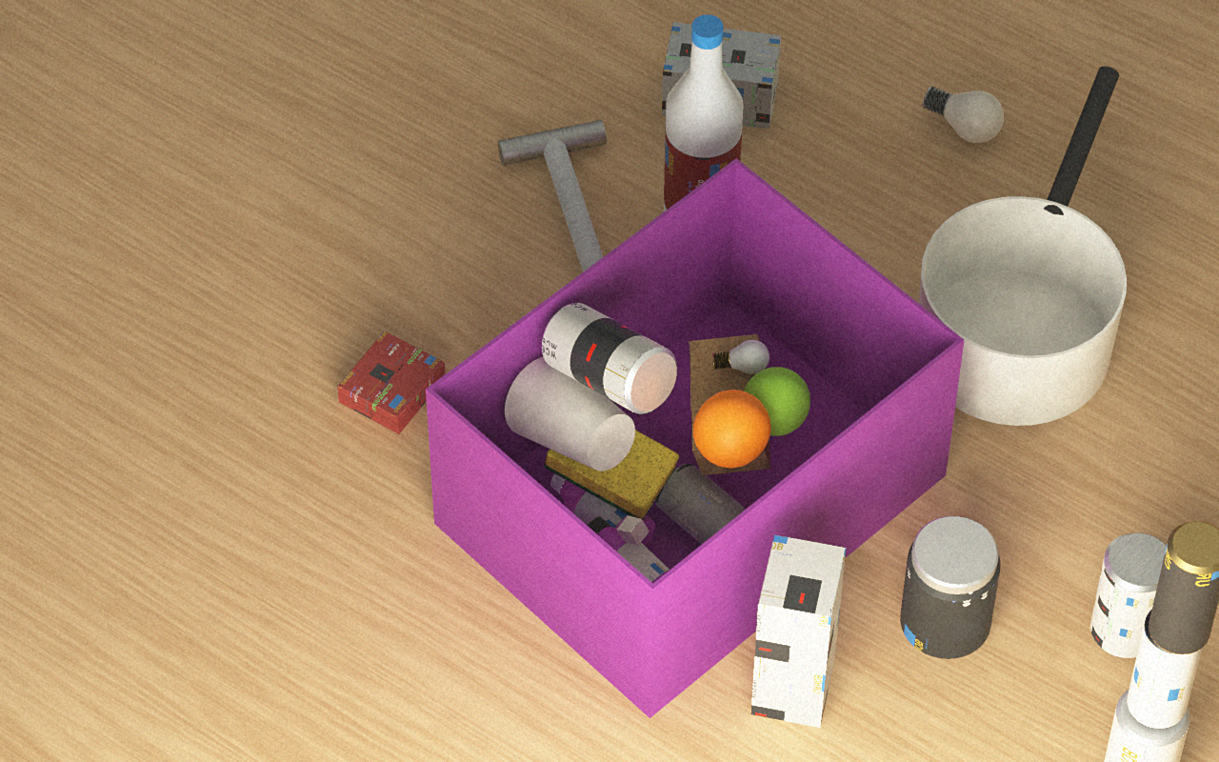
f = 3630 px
<question>How far away from the viewer does the bulb at 744,357 sit? Tell me briefly.</question>
<answer>Maybe 11.2ft.</answer>
<question>depth from camera for the can at 1160,683
Tell me briefly.</question>
<answer>10.4ft.</answer>
<question>Determine the distance from the bulb at 744,357 to the can at 1160,683. Tell me briefly.</question>
<answer>roughly 1.7ft</answer>
<question>What distance separates the box at 797,631 from the camera? Tell me briefly.</question>
<answer>10.6ft from the camera.</answer>
<question>the depth at pixel 89,648? Tell me briefly.</question>
<answer>Depth: 11.2ft.</answer>
<question>Straight-line distance, pixel 89,648 to the box at 797,631? Tell me briefly.</question>
<answer>Somewhere around 2.2ft.</answer>
<question>Distance from pixel 626,536 to pixel 985,616? Answer in a sentence.</question>
<answer>The distance is about 1.1ft.</answer>
